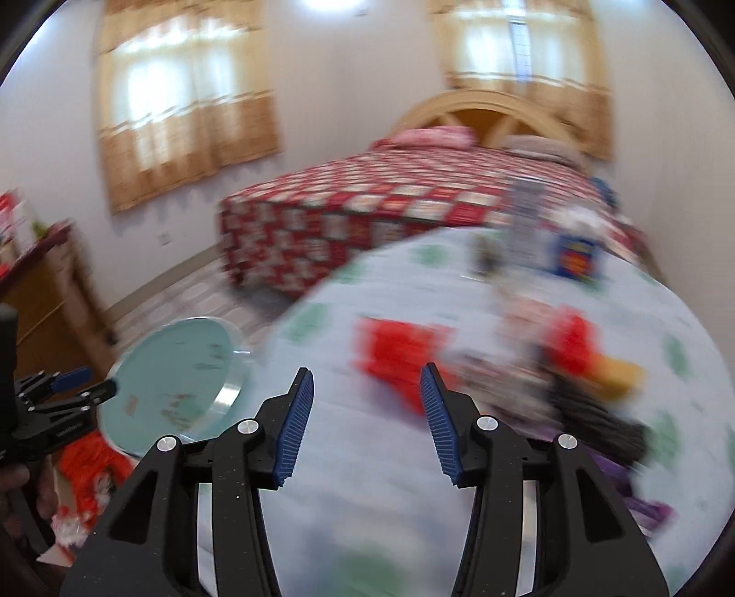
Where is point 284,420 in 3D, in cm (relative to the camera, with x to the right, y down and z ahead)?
(-2.5, 3.7, 8.0)

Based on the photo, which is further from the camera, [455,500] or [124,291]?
[124,291]

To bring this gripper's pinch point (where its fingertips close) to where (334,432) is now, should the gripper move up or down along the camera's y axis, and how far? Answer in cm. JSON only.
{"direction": "down", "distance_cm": 5.9}

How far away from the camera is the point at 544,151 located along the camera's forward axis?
60.19 inches

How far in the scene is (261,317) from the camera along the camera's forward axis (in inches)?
54.48

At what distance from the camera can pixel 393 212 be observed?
0.681m

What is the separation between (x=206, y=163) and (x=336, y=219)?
1626 millimetres

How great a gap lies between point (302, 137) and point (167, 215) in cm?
146.1

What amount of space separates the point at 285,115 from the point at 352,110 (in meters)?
0.861

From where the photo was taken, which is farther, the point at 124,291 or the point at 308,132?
the point at 308,132

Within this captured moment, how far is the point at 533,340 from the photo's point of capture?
0.215m

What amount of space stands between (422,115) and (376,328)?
274.7cm

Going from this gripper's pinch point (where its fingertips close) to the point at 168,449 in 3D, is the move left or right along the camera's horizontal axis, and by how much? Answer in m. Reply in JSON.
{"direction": "left", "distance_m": 0.056}

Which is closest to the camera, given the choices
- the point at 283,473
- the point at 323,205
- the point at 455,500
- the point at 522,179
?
the point at 283,473

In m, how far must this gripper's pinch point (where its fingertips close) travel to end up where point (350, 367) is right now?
0.119

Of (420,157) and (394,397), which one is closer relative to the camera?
(394,397)

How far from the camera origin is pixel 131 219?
1.441m

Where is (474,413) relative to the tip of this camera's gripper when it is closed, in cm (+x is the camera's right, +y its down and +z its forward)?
(3.4, 0.0, -4.8)

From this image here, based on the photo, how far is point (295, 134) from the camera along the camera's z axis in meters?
2.323

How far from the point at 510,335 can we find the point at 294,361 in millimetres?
201

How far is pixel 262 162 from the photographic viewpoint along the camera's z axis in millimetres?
2188

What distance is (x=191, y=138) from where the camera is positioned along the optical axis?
5.090ft

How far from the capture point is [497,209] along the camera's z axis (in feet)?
1.871

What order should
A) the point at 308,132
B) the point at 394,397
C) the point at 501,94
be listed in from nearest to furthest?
the point at 394,397 < the point at 501,94 < the point at 308,132

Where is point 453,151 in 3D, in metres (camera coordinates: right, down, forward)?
(0.642, -1.075, 1.765)

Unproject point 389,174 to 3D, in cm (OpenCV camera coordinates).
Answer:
(10.5, -51.3, 106.3)

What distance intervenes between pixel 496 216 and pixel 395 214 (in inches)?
9.72
